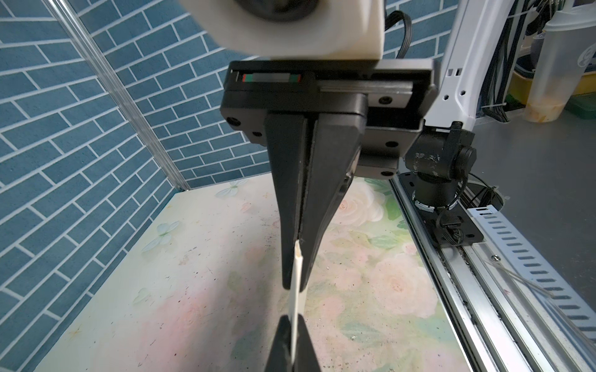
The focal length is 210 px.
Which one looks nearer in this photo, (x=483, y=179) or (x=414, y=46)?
(x=483, y=179)

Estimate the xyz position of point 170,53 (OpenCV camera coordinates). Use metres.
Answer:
(-0.326, -0.383, 0.569)

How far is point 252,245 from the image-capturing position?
46.9 centimetres

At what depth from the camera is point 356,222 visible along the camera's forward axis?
433 millimetres

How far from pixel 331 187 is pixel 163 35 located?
2.299 feet

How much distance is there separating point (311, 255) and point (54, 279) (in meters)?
0.64

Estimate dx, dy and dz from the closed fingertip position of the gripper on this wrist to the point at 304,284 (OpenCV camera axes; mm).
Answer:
(8, -13, 10)

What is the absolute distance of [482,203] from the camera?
0.39m

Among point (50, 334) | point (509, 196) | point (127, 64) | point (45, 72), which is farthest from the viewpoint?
point (127, 64)

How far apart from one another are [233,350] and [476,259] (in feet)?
1.28

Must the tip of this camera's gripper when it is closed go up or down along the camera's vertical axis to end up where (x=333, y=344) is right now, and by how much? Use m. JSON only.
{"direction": "down", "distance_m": 0.130}

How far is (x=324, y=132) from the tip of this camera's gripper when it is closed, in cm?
8.1

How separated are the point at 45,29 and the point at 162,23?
0.26 metres

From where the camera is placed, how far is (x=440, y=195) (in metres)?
0.37

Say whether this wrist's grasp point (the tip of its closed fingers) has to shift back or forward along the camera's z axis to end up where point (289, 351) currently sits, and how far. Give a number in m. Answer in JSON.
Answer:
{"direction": "back", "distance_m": 0.023}

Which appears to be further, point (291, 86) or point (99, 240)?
point (99, 240)

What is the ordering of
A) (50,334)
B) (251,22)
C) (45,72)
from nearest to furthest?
(251,22)
(50,334)
(45,72)

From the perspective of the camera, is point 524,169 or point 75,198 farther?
point 75,198

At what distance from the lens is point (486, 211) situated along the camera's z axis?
0.37 meters

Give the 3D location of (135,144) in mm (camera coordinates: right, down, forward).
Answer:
(-502, -181, 679)

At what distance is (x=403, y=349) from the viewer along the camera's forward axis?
26.2cm

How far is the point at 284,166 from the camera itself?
9.8 centimetres

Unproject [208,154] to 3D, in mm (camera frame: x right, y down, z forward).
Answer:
(-295, -163, 749)

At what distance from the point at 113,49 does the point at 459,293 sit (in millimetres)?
936

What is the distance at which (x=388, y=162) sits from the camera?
0.13 m

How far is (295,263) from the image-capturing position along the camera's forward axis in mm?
89

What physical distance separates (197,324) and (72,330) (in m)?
0.31
